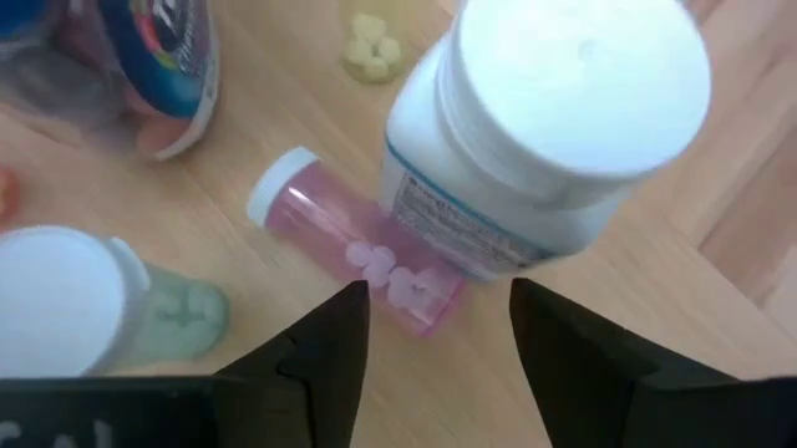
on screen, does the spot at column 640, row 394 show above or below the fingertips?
In the shot, the spot at column 640, row 394 is below the fingertips.
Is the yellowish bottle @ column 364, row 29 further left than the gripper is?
Yep.
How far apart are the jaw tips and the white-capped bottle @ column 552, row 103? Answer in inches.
Looks like 3 inches.
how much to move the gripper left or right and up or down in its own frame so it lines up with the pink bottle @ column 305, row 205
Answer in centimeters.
The sideways and vertical offset from the gripper's axis to the pink bottle @ column 305, row 205 is 4 centimeters to the left and 2 centimeters up.
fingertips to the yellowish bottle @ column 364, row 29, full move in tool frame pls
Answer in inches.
You'd move 1 inch to the left, 3 inches up and 2 inches forward.
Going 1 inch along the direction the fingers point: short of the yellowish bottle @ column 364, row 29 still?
Yep.
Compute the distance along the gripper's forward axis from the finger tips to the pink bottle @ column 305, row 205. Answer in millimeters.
11 millimeters along the approach axis.
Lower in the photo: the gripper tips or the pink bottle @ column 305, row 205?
The gripper tips are lower in the photo.
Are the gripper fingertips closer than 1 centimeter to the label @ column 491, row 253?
Nope.
